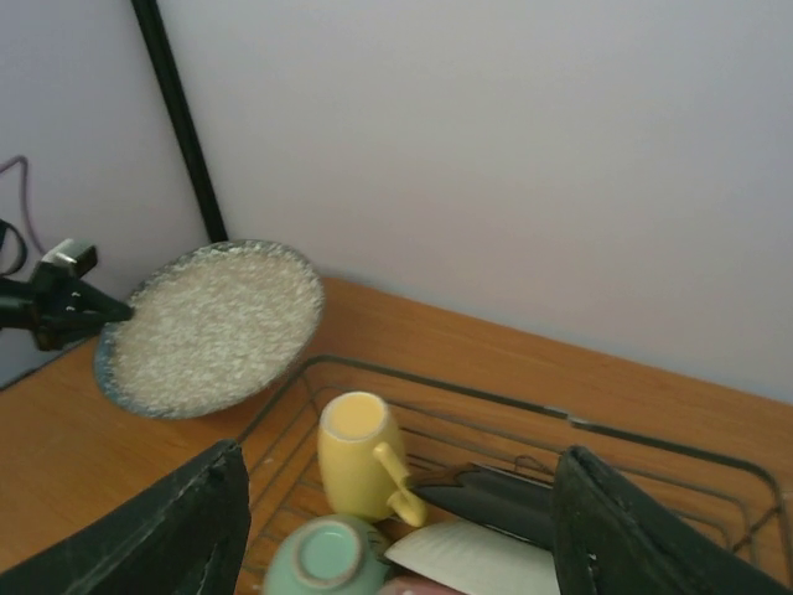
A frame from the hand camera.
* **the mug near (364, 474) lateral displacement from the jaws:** left by 1.2 inches
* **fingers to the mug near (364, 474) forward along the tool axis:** 8.5 inches
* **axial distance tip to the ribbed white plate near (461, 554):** 3.7 inches
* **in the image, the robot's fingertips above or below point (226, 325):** below
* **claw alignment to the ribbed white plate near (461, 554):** right by 1.3 inches, down by 6.6 inches
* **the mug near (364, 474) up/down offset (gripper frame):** down by 9.6 inches
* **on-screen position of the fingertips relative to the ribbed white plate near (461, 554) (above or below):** above
